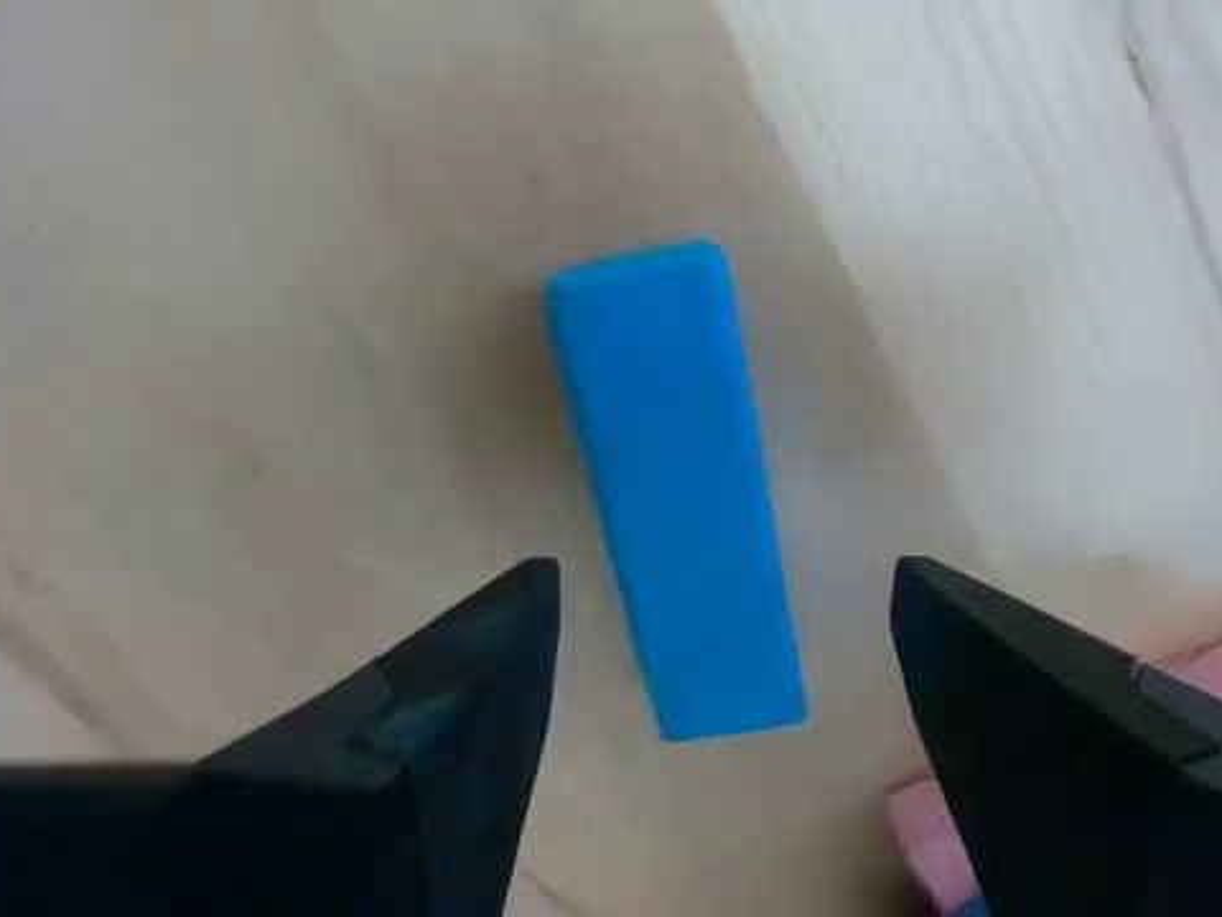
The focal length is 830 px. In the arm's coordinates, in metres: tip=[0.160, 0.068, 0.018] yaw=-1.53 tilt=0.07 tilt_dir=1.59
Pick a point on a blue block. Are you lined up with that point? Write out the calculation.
Blue block: pixel (678, 485)
Spot straight below the gripper: (734, 555)
Gap right in the image ≈ -0.009 m
Gap up in the image ≈ 0.011 m
Image right, in the arm's axes = (cos(yaw), sin(yaw)) = (cos(-1.53), sin(-1.53)) = (0.041, -0.999)
Image up, in the arm's axes = (-sin(yaw), cos(yaw)) = (0.999, 0.041)
Move = gap right × image right + gap up × image up = -0.009 × (0.041, -0.999) + 0.011 × (0.999, 0.041) = (0.011, 0.009) m
New position = tip + move = (0.160, 0.068) + (0.011, 0.009) = (0.171, 0.077) m
Distance to move = √(0.011² + 0.009²) = 0.014 m
Lined up (within 0.02 m)? 0.014 < 0.02, so yes
